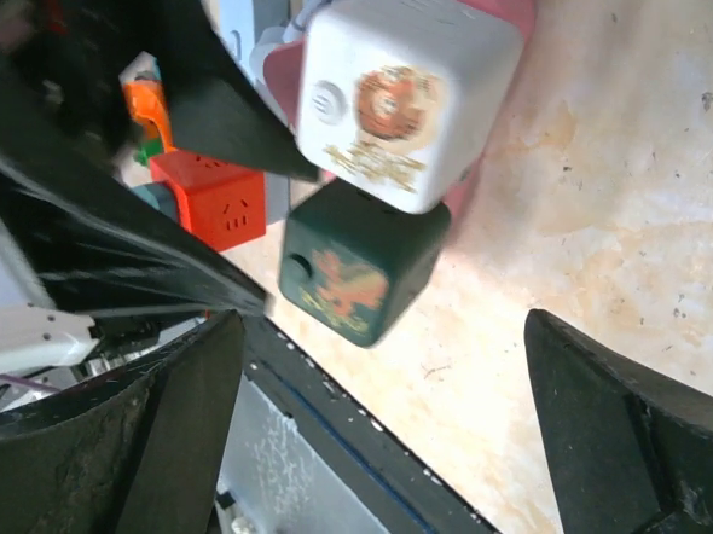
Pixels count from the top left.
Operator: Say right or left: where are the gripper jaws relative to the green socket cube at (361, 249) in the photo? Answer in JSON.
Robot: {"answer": "right"}
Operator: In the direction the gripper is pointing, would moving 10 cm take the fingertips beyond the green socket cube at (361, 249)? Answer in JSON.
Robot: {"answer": true}
